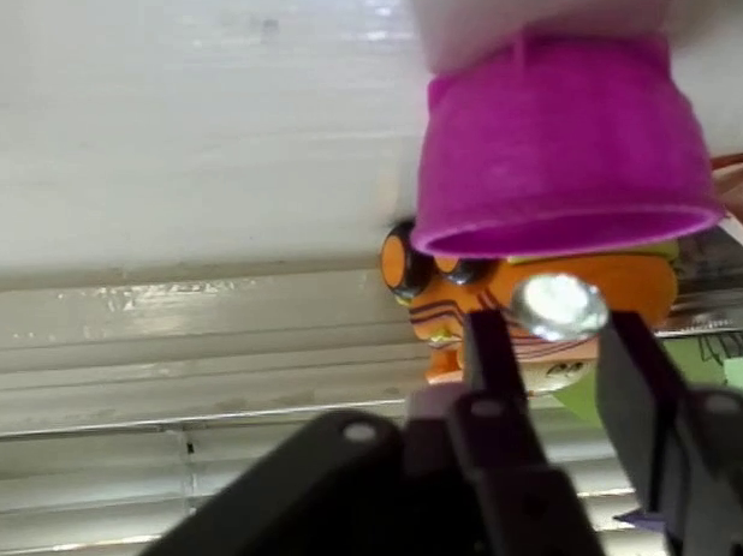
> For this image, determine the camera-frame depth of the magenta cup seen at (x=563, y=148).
approximately 14.7 cm
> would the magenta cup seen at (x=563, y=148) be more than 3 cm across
yes
